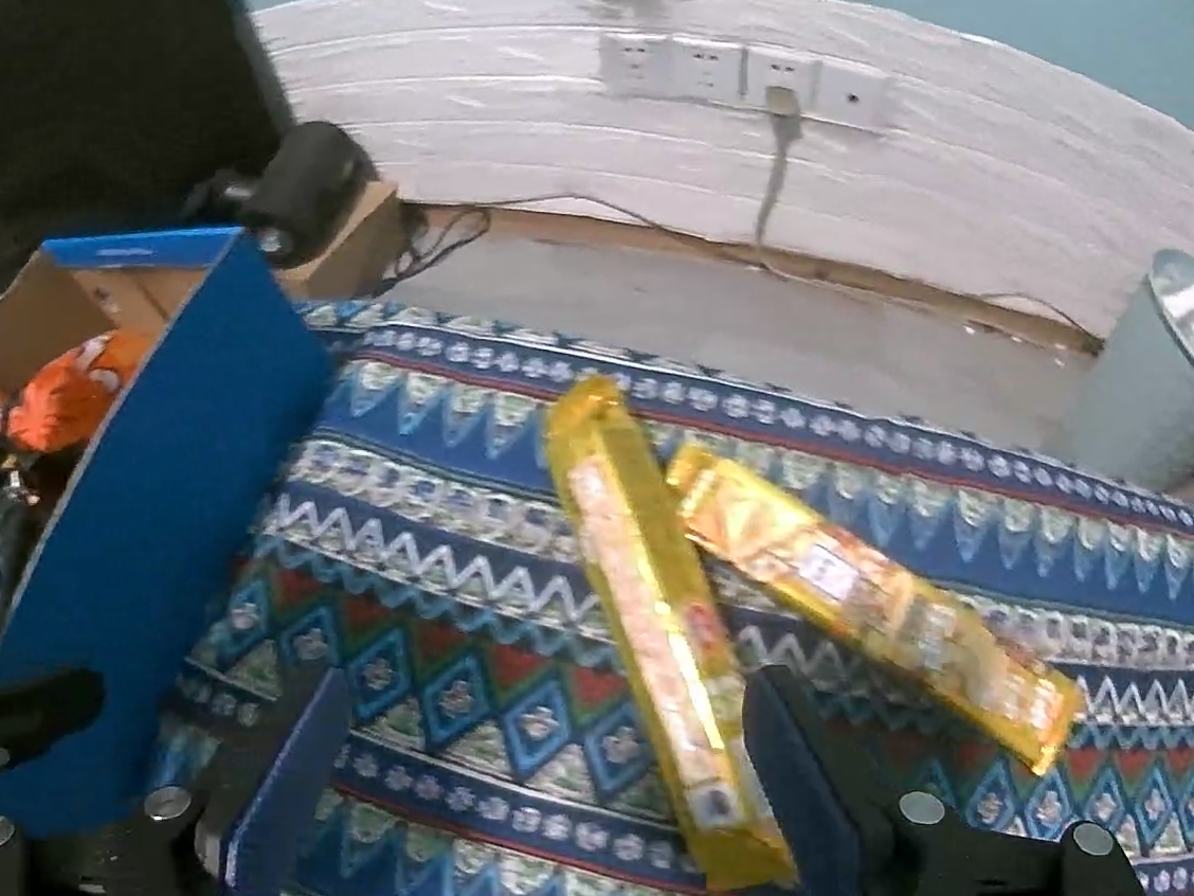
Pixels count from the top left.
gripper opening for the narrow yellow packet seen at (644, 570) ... 4.2 cm
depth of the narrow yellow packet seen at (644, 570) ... 24.6 cm
